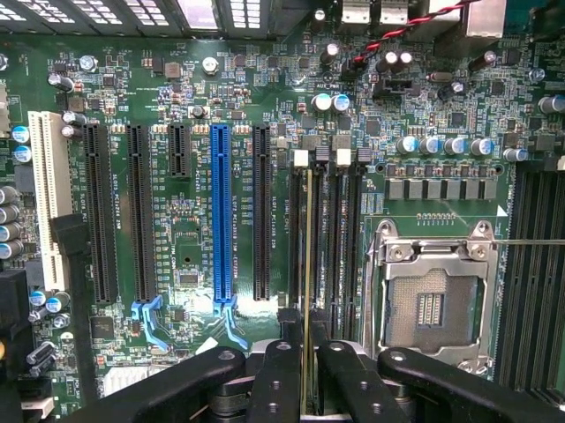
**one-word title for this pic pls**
Motherboard

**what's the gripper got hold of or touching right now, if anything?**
It looks to be holding a thin, upright stick-like piece between its black fingers, over the green board.

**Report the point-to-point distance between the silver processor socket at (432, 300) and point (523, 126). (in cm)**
10.9 cm

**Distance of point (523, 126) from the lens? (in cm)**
18.8 cm

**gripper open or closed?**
The gripper looks nearly closed, with only a narrow gap between its fingers.

